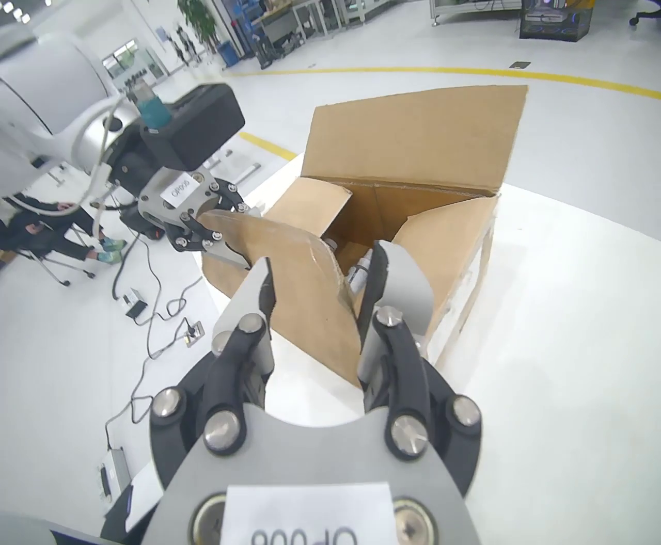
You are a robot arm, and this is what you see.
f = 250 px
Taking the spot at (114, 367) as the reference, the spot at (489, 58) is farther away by 0.51 meters.
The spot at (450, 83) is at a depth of 1.89 meters.
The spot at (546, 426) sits 0.25 meters from the camera.
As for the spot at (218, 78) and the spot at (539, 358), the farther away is the spot at (218, 78).
